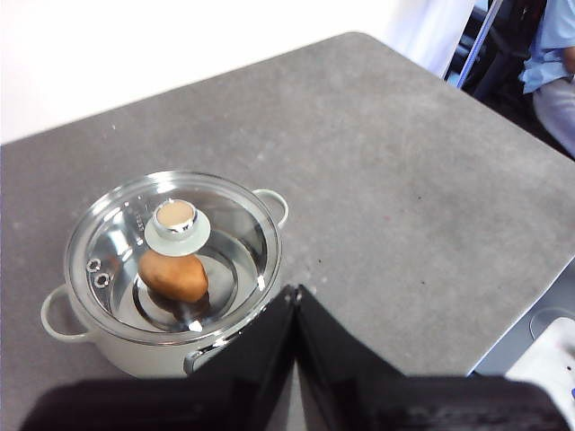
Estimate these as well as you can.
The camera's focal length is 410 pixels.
pixel <62, 253>-to-pixel <122, 63> depth gap	161 millimetres
point-to-point distance pixel <122, 63>–pixel <385, 327>	662 millimetres
depth reading for pixel <385, 327>	581 millimetres
pixel <521, 228> depth from viewpoint	725 millimetres
pixel <158, 365> camera distance	434 millimetres
sensor-to-pixel <108, 182> distance	694 millimetres
pixel <158, 365> → pixel <303, 114> length	599 millimetres
